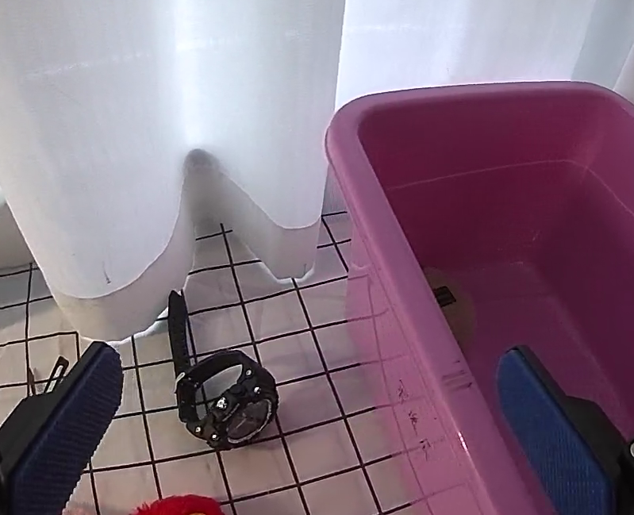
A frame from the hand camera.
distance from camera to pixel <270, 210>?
359 millimetres

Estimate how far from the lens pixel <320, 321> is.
393 millimetres

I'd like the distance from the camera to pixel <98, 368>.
103 millimetres

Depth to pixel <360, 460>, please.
326 millimetres

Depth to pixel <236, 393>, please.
294 millimetres

